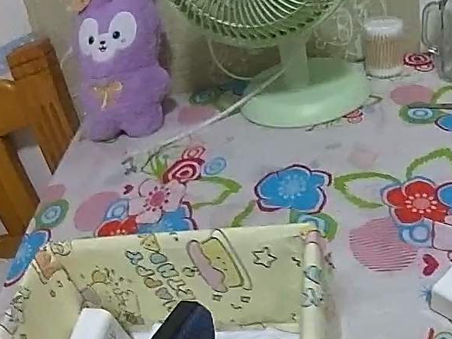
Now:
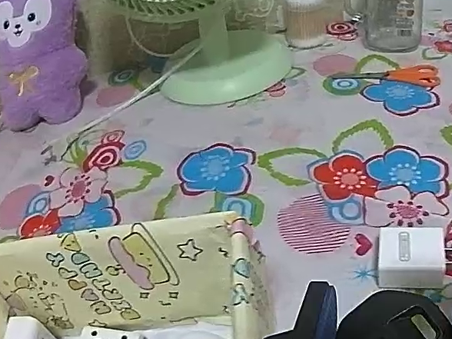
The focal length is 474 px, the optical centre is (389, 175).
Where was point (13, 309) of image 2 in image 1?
[86, 301]
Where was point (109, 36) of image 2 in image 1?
[191, 58]
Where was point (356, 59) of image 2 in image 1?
[432, 90]
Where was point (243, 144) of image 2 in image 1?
[320, 166]
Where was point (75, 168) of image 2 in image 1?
[155, 180]
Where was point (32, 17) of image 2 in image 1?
[117, 35]
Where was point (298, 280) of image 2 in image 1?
[364, 294]
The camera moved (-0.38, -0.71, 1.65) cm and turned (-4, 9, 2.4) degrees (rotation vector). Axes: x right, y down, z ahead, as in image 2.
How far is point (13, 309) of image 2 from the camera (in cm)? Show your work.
In image 1: (86, 301)
Lens distortion: too large to triangulate
Depth: about 23.1 cm
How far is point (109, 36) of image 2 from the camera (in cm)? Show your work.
In image 1: (191, 58)
Lens distortion: too large to triangulate
Depth: about 55.5 cm
